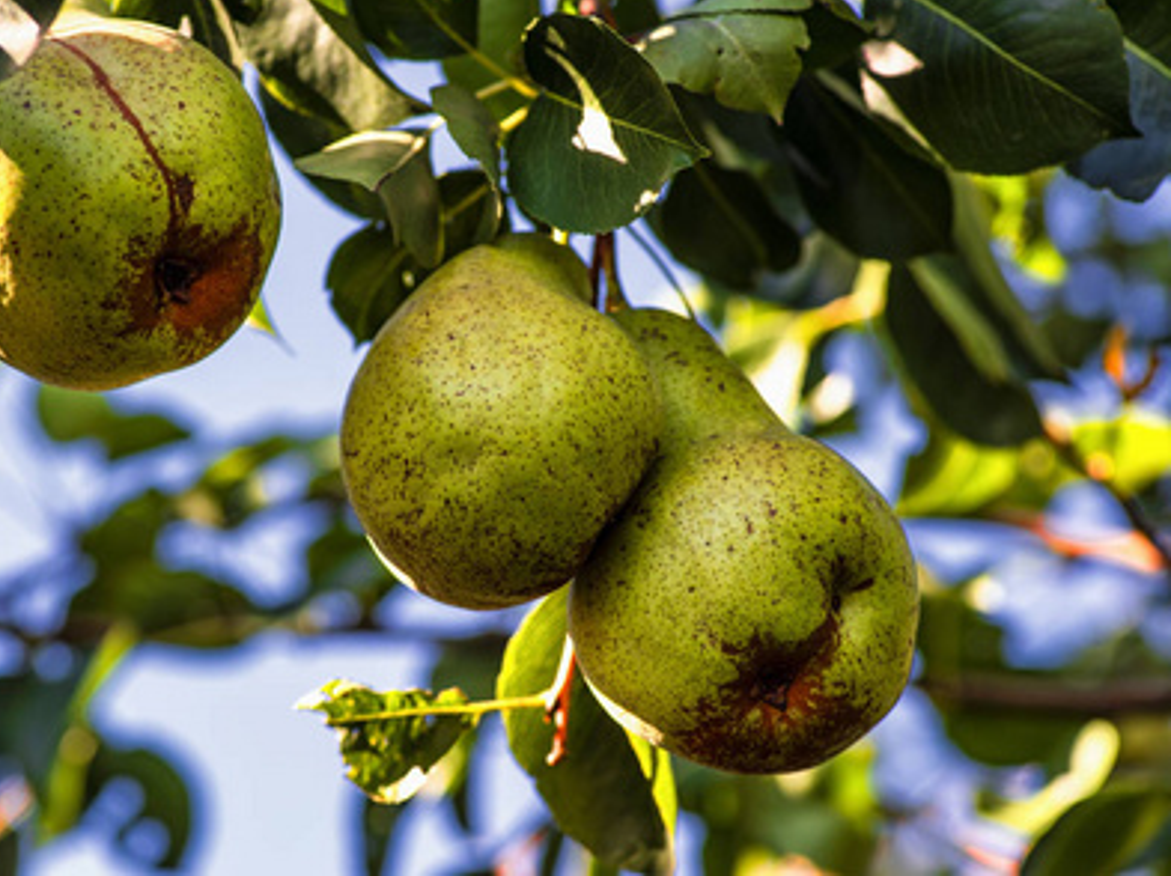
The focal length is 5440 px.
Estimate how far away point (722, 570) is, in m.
1.04
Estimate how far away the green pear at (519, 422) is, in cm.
103.7
